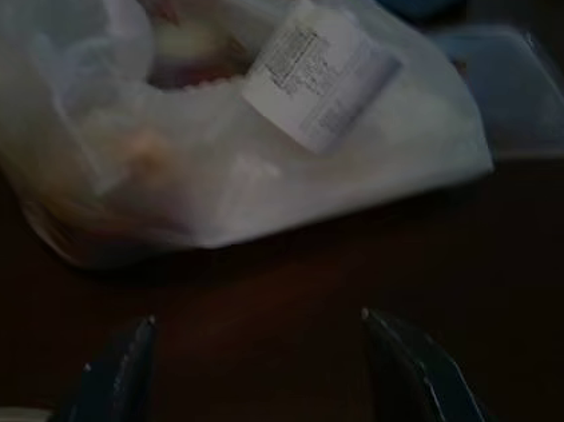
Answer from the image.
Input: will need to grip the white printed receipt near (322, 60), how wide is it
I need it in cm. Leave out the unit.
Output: 5.6
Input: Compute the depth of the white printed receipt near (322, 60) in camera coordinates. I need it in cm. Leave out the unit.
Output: 23.7
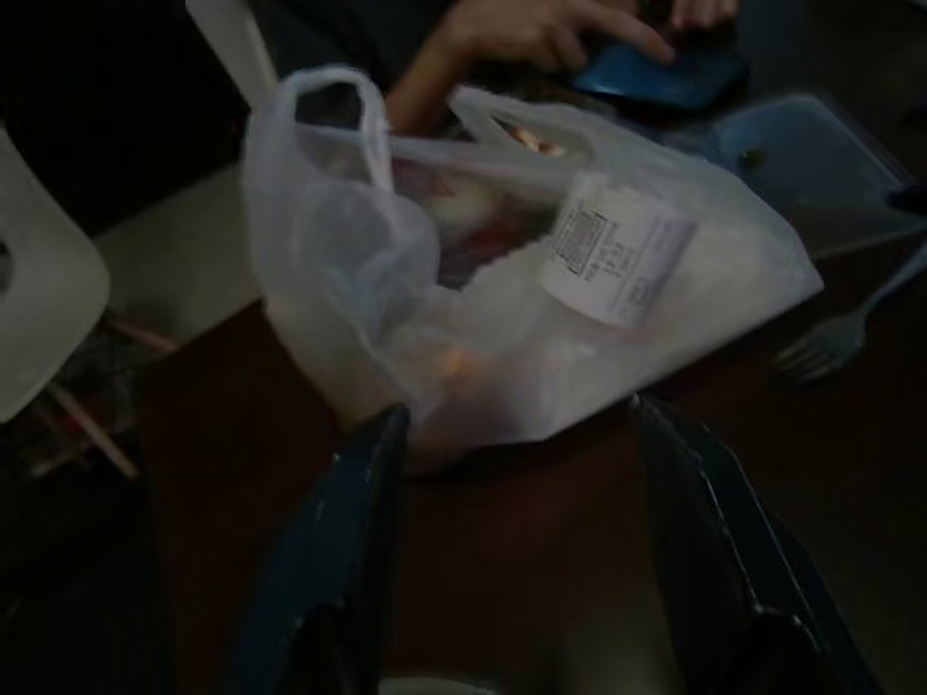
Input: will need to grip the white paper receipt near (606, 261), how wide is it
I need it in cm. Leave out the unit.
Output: 5.5
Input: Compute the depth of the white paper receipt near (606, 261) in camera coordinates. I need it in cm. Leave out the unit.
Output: 25.2
